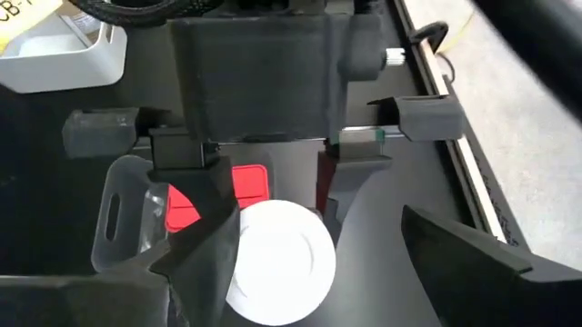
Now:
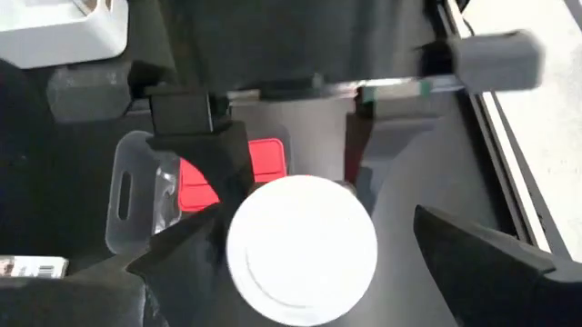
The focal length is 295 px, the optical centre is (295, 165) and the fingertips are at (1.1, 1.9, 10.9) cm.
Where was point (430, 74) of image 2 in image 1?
[382, 124]
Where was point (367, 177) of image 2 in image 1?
[334, 206]
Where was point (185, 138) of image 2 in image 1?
[180, 172]
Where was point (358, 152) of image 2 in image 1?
[326, 185]
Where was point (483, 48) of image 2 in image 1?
[418, 108]
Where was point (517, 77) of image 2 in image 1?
[446, 130]
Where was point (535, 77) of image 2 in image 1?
[459, 131]
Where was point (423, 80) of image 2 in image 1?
[377, 128]
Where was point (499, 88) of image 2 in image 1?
[433, 137]
